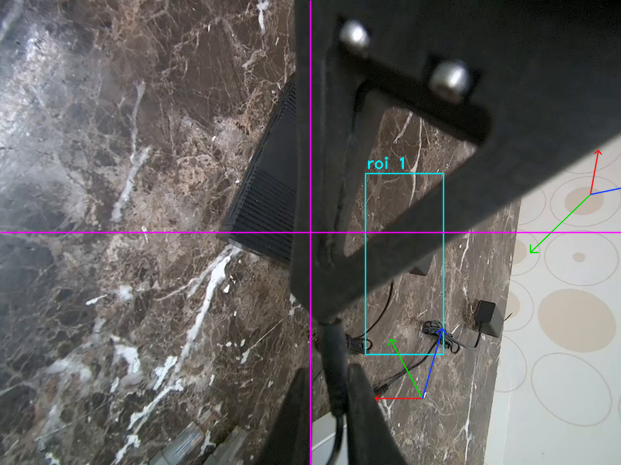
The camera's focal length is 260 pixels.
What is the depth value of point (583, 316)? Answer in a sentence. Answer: From the viewpoint of this photo, point (583, 316) is 43.4 centimetres away.
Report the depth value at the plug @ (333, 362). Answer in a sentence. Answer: The estimated depth of the plug @ (333, 362) from the camera is 8.1 centimetres.
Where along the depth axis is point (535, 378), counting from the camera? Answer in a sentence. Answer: From the viewpoint of this photo, point (535, 378) is 45.8 centimetres away.
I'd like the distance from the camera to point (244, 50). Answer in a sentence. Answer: The depth at point (244, 50) is 20.6 centimetres.
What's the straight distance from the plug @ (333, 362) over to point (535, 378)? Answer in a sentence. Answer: The segment joining the plug @ (333, 362) and point (535, 378) has a length of 60.1 centimetres.
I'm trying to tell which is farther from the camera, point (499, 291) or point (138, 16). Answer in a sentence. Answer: Comparing how far point (499, 291) and point (138, 16) are from the camera, the farther is point (499, 291).
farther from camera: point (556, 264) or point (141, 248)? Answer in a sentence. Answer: Of point (556, 264) and point (141, 248), the more remote from the camera is point (556, 264).
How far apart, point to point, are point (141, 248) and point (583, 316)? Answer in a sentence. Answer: The estimated distance from point (583, 316) to point (141, 248) is 66.5 centimetres.
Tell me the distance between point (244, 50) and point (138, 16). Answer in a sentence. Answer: Point (244, 50) and point (138, 16) are 6.7 centimetres apart.
